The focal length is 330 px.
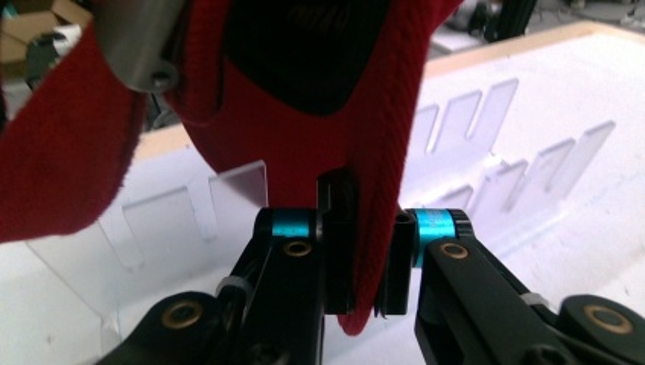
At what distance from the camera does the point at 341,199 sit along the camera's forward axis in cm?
8.9

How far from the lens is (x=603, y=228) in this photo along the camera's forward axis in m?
0.22

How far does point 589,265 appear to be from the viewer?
0.20 meters

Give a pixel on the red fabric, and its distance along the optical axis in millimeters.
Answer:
(373, 251), 79 millimeters

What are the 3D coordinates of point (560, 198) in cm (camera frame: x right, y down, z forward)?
(16.7, 1.1, 23.0)

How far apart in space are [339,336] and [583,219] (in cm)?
18.8

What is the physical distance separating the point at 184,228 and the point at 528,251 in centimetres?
20.5

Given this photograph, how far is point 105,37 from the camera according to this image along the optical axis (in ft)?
0.24

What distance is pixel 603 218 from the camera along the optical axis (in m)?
0.23

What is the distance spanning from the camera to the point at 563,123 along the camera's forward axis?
312 millimetres

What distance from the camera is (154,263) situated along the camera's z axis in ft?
0.56

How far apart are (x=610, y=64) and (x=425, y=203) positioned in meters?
0.36

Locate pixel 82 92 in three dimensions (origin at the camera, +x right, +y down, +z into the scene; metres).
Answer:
(-0.060, -0.023, 0.082)

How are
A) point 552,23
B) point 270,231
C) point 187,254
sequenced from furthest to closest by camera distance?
point 552,23, point 187,254, point 270,231

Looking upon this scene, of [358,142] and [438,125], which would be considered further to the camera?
[438,125]

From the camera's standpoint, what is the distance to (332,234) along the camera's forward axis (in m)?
0.08

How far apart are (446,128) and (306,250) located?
0.19m

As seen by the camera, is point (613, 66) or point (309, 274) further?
point (613, 66)
